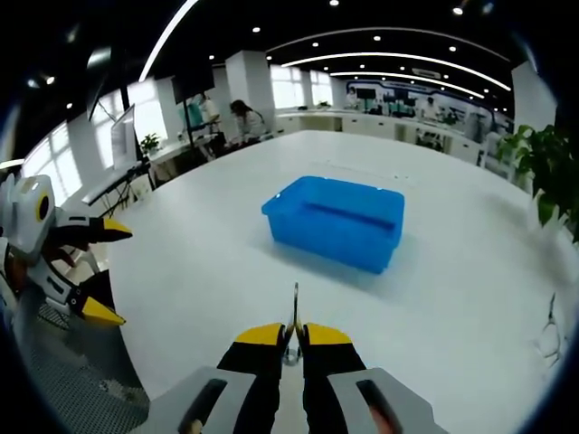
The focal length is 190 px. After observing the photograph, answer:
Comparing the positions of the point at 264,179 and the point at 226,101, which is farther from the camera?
the point at 226,101

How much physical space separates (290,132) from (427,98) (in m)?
3.923

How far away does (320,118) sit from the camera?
3117 millimetres

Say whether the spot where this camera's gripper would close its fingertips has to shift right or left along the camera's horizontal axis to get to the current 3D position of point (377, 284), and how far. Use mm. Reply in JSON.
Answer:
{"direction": "right", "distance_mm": 90}

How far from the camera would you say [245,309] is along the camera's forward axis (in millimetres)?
182

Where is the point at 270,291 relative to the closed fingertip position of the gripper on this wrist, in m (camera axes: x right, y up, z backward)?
(-0.028, -0.003, -0.073)

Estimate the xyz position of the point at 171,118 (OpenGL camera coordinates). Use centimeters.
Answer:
(-272.2, 255.2, -312.5)

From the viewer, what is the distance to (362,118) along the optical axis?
214.3 cm

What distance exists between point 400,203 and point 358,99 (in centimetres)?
575.7

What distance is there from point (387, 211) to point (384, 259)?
0.345 ft

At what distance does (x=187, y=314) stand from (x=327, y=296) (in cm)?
15.6

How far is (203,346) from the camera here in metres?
0.147

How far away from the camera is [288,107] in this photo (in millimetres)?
4878

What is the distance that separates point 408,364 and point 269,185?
40.5cm

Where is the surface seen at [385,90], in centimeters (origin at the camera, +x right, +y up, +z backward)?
(264.1, 396.1, -379.6)

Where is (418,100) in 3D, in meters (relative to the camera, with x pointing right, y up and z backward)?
(3.310, 3.426, -3.279)

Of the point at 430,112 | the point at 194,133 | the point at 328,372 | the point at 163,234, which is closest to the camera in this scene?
the point at 328,372

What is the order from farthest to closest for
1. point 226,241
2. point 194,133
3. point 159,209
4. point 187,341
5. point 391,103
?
point 391,103
point 194,133
point 159,209
point 226,241
point 187,341

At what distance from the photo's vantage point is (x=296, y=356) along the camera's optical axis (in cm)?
14.0

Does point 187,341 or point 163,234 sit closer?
point 187,341

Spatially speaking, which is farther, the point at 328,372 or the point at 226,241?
the point at 226,241

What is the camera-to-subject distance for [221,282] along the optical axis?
0.213 meters

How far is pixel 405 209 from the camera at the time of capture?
0.298 metres

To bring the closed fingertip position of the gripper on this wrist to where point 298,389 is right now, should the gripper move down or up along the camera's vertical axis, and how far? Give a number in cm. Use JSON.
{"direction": "down", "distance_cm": 6.5}

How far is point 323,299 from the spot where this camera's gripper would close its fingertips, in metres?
0.065

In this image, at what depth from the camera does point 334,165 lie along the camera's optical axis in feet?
1.626

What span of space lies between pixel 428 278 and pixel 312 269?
0.144 metres
